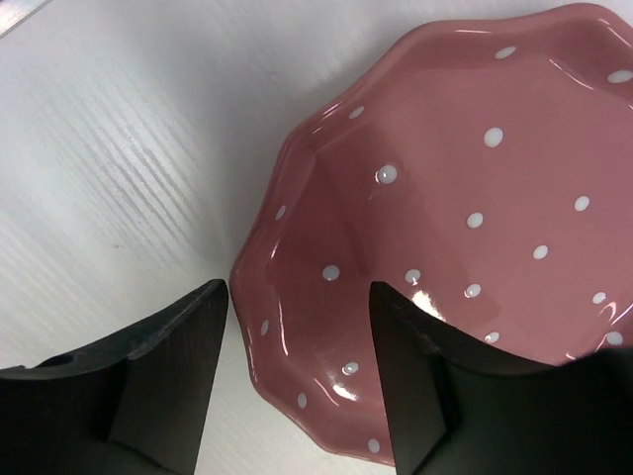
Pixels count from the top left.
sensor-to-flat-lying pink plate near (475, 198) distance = 15 cm
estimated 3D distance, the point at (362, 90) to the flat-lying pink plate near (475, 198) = 6 cm
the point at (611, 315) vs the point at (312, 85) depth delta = 5 cm
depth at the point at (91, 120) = 13 cm
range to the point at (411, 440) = 9 cm
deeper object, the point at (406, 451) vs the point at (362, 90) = the point at (362, 90)
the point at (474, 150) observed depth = 14 cm
